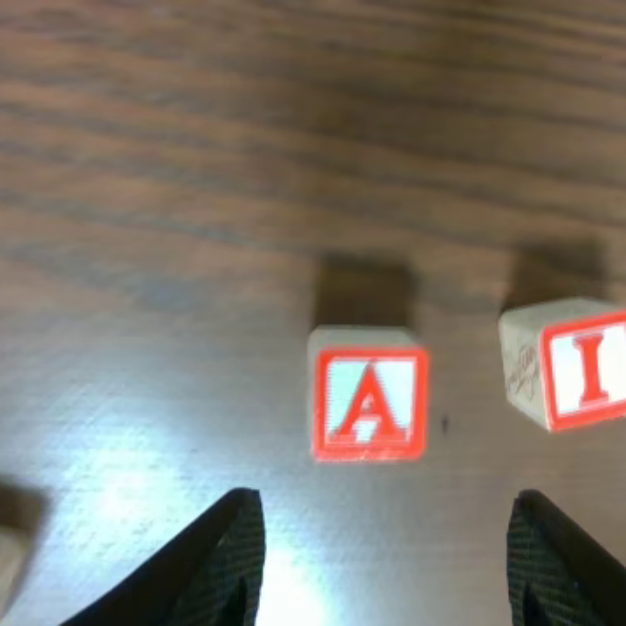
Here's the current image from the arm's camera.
How far are the gripper fingertips from the red-edged block seen at [370, 377]?
a: 5 cm
b: 4 cm

a

